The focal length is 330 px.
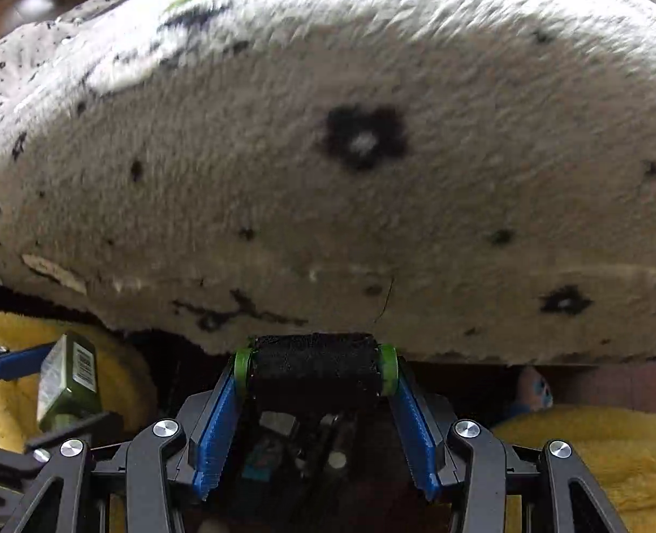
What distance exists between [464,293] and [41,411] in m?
0.22

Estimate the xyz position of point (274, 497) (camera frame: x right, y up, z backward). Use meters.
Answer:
(-0.071, -0.319, -0.376)

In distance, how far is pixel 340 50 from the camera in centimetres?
9.6

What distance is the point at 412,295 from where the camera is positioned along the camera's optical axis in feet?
0.50

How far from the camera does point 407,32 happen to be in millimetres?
89

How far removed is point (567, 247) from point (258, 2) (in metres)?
0.17

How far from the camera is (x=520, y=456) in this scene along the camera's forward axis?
0.07 meters

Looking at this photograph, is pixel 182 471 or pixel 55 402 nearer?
pixel 182 471

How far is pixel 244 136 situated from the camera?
0.11 metres

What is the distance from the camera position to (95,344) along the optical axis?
35.1 cm

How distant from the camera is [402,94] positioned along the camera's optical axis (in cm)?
9.5

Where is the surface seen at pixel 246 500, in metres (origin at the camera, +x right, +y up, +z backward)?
(-0.113, -0.331, -0.375)

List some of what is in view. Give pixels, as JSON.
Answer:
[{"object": "black thread spool", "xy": [314, 369]}]

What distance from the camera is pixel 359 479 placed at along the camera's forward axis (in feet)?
1.25

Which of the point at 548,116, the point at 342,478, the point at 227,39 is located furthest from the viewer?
the point at 342,478

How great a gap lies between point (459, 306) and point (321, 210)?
8.2 centimetres

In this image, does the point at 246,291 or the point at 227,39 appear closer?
the point at 227,39

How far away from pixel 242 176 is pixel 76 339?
5.85 inches
